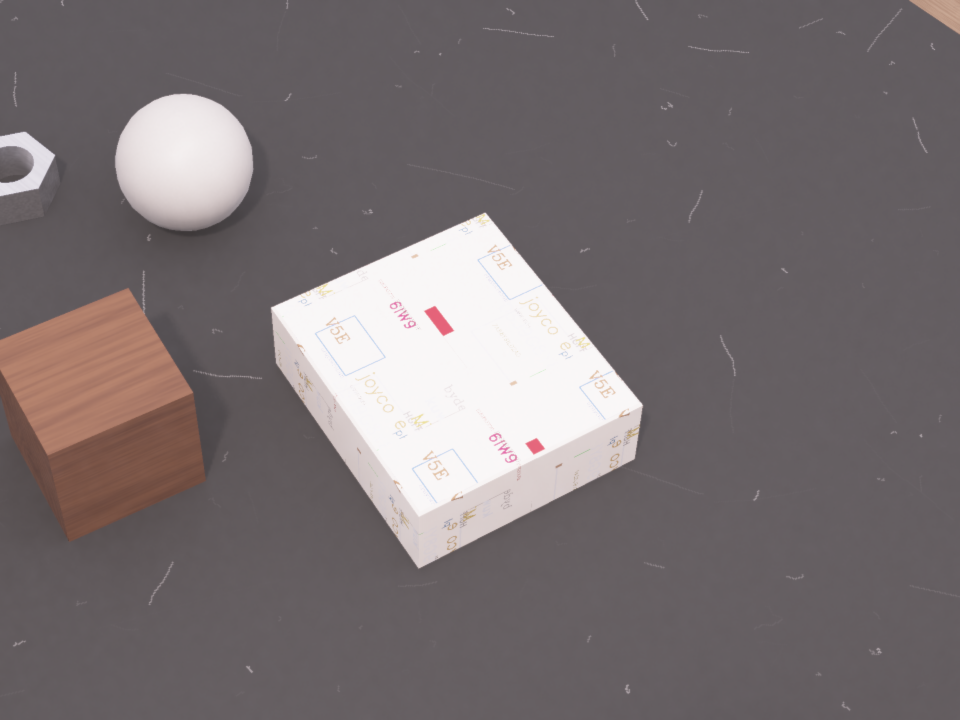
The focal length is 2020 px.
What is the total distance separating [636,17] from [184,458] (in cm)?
24.7

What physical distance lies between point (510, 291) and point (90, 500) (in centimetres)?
13.6

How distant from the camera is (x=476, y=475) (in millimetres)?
556

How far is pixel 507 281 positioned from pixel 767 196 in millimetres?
110

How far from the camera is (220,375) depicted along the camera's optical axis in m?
0.610

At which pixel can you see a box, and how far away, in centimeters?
[455,387], 57.5 centimeters

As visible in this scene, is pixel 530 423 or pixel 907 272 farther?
pixel 907 272

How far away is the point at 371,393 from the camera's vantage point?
573 millimetres

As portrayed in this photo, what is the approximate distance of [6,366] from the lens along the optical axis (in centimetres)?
55.7

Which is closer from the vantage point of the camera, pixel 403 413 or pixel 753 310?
pixel 403 413

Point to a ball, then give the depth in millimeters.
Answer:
(184, 162), 613 millimeters

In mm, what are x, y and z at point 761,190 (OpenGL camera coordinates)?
(92, 56, -663)

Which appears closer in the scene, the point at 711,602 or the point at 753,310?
the point at 711,602

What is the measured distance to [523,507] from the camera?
57.8 centimetres

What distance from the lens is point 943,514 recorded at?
58.6 cm

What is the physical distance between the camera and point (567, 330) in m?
0.588

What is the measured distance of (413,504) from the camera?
1.805 feet

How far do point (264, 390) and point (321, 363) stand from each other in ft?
0.117

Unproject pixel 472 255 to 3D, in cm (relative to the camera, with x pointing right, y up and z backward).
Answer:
(-0.2, 3.1, -60.5)
